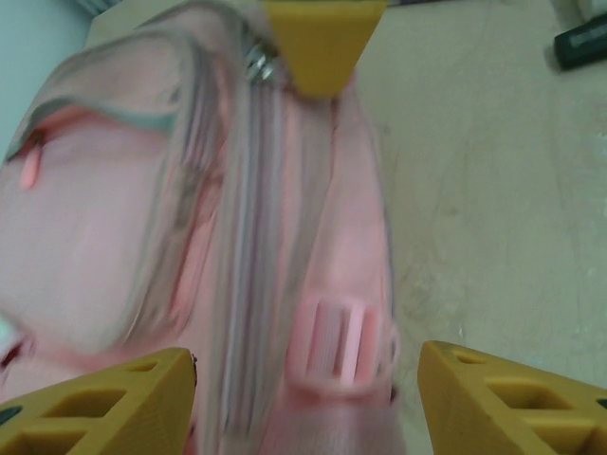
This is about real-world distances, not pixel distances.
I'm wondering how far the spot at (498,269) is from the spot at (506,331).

3.3cm

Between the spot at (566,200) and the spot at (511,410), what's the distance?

18.0cm

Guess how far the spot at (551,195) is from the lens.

20.2cm

